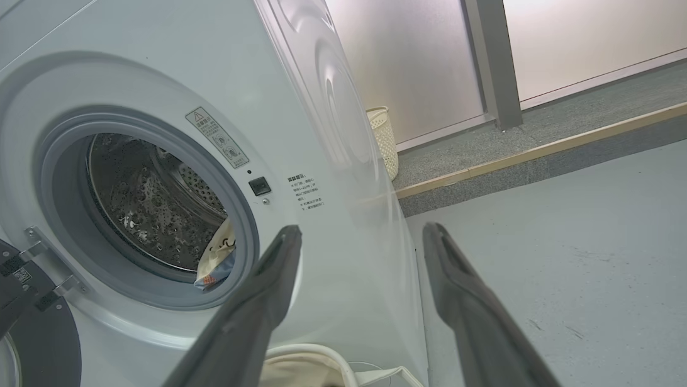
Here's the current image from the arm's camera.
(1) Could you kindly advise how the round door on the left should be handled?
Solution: Swing it gently on its hinge.
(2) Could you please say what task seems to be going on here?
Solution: The gripper seems to be loading or unloading laundry at a front-loading washing machine.
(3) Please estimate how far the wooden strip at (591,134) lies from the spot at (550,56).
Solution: 42.9 cm
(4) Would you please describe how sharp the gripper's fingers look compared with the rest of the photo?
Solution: The dark fingers in the foreground look blurry, while the scene behind them is clearer.
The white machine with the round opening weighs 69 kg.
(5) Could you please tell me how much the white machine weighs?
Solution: 69 kg
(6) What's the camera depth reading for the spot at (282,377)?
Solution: 53.7 cm
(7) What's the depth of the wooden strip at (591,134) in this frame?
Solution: 90.3 cm
